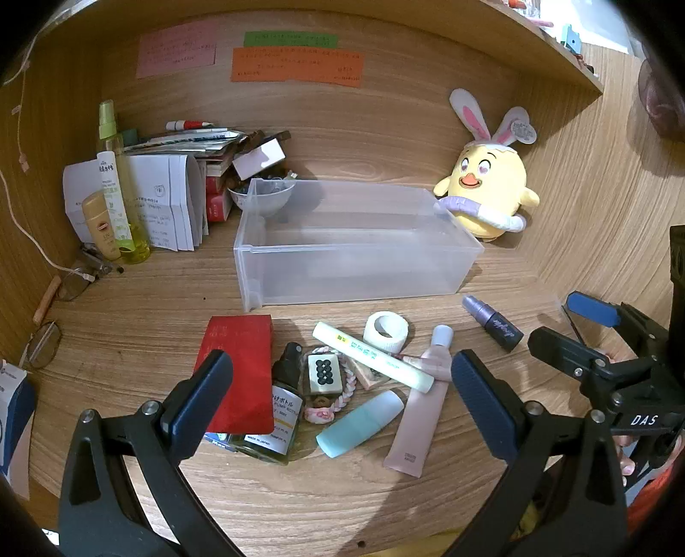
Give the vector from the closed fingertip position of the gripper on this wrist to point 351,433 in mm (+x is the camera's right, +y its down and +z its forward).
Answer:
(7, 75, 31)

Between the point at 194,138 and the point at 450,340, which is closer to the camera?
the point at 450,340

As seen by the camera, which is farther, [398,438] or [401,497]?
[398,438]

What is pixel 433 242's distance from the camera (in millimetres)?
375

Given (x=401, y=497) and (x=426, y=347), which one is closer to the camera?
(x=401, y=497)

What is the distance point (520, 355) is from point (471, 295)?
0.097 metres

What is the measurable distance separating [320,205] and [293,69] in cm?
23.0

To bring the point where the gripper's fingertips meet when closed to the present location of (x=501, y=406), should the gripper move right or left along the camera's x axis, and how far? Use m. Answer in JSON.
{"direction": "right", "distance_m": 0.050}

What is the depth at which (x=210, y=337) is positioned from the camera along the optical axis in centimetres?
18.9

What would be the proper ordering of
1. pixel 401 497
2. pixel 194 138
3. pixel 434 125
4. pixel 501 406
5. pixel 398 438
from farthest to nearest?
pixel 434 125 > pixel 194 138 > pixel 398 438 > pixel 401 497 > pixel 501 406

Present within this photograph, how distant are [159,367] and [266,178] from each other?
0.289 metres

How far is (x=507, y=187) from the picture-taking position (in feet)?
1.163

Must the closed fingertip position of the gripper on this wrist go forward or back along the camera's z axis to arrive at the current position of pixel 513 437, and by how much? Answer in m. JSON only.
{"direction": "back", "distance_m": 0.078}

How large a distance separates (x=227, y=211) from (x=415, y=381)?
0.339m

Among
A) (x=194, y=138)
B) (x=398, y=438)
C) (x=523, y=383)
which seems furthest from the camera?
(x=194, y=138)

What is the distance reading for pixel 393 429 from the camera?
175mm

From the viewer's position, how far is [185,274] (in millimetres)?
271

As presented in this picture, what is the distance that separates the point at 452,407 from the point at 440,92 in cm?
49.9

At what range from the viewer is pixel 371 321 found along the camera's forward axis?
23.3 centimetres

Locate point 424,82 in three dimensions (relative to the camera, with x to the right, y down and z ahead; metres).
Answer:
(0.147, -0.350, 0.360)

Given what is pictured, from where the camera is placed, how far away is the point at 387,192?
1.220 feet

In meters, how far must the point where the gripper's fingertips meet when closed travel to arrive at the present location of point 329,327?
0.092

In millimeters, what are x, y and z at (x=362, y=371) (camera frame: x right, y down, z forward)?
(17, 78, 208)

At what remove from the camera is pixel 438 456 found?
0.158m

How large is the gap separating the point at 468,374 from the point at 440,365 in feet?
0.430

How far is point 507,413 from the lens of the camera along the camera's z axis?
60 mm

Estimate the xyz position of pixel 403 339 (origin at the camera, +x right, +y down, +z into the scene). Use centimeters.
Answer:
(5.3, 5.4, 22.0)
